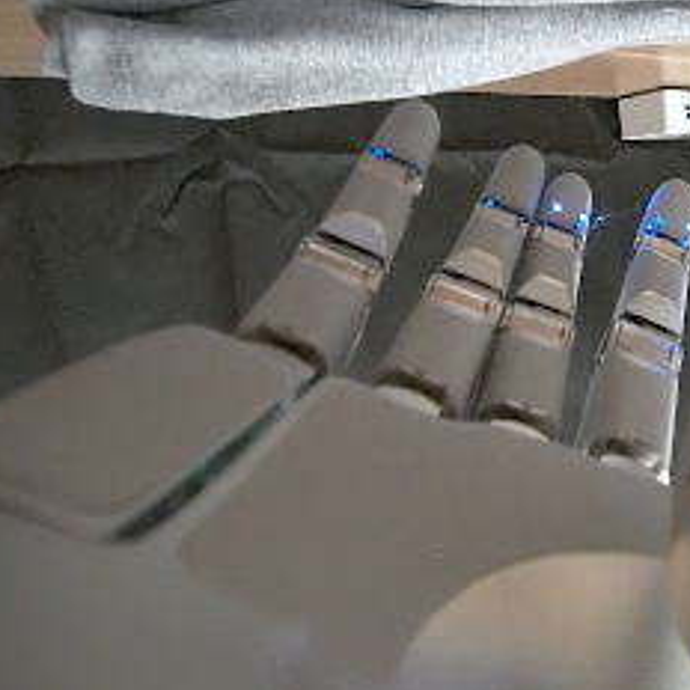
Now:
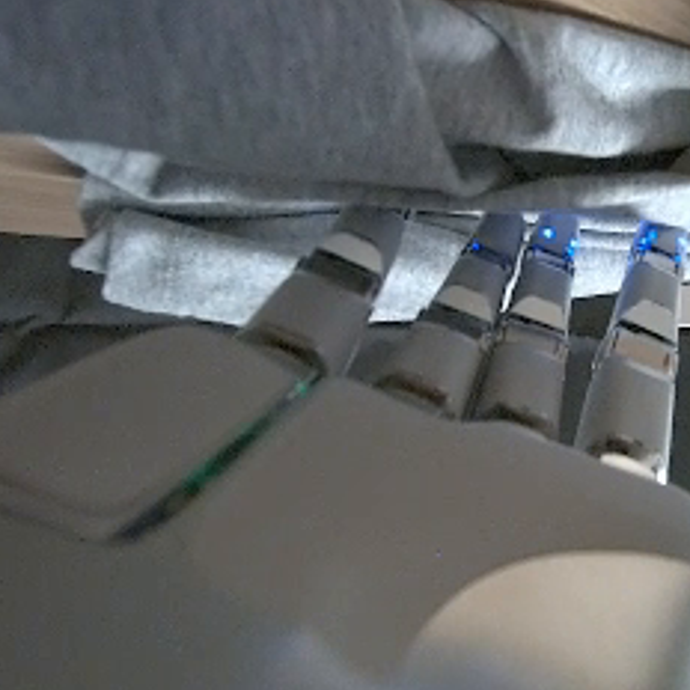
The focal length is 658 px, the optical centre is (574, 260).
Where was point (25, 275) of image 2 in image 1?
out of view
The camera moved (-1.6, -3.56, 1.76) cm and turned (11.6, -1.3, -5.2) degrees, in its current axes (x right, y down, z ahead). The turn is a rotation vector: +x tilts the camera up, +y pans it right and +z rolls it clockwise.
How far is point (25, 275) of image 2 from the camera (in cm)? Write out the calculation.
In image 1: out of view, so can't triangulate
Depth ~ 37.5 cm
